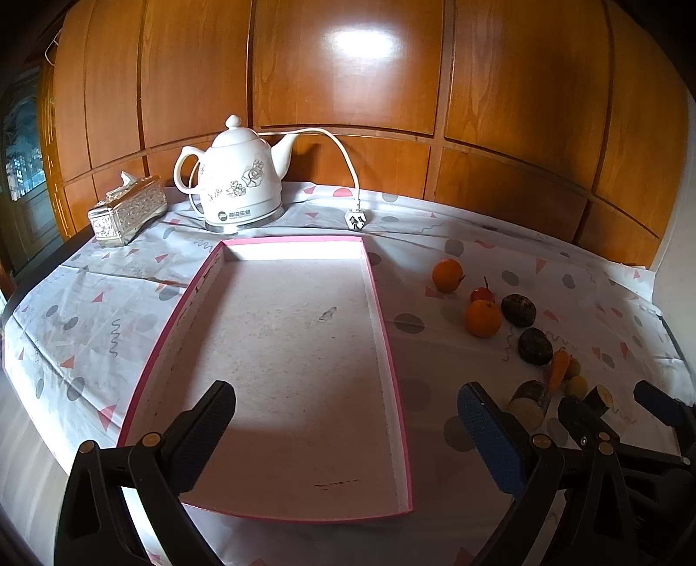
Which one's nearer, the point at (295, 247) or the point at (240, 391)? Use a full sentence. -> In the depth comparison of the point at (295, 247) and the point at (240, 391), the closer one is the point at (240, 391).
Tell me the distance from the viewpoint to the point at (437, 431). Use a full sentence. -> From the lens, the point at (437, 431) is about 0.173 m away.
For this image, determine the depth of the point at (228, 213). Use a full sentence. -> In camera coordinates, the point at (228, 213) has a depth of 0.391 m.
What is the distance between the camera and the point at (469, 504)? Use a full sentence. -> From where the picture was taken, the point at (469, 504) is about 0.127 m away.
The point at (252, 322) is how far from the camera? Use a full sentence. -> Measured from the camera, the point at (252, 322) is 0.247 m away.
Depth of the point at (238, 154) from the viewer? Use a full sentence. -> The camera is separated from the point at (238, 154) by 0.347 m.
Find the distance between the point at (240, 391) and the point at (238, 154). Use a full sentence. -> From the point at (240, 391) to the point at (238, 154) it is 0.351 m.
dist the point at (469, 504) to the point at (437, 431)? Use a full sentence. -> The distance separating the point at (469, 504) and the point at (437, 431) is roughly 0.063 m.
